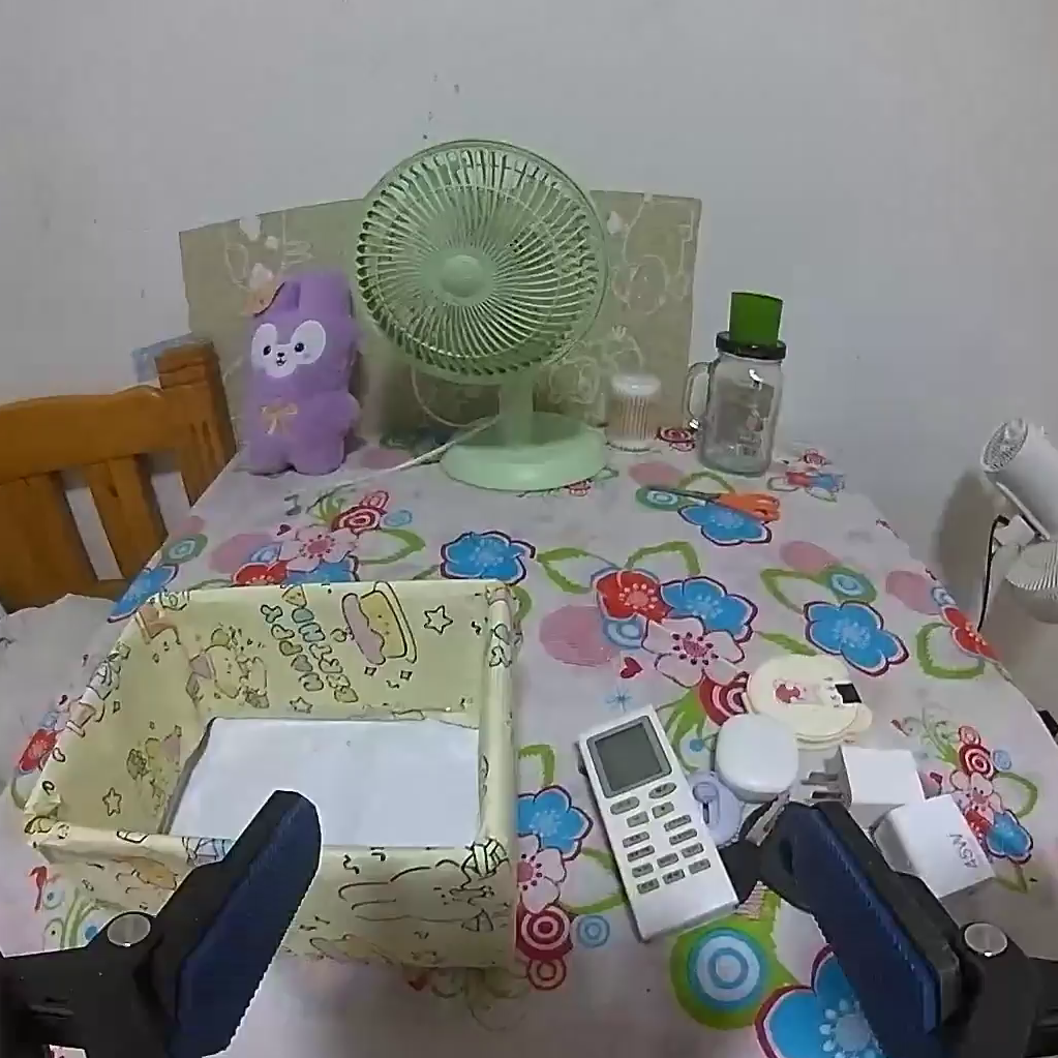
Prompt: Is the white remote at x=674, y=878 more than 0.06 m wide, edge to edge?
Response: no

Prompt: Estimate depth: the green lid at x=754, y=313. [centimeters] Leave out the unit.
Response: 53.3

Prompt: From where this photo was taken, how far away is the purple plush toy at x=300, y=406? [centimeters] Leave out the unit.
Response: 58.9

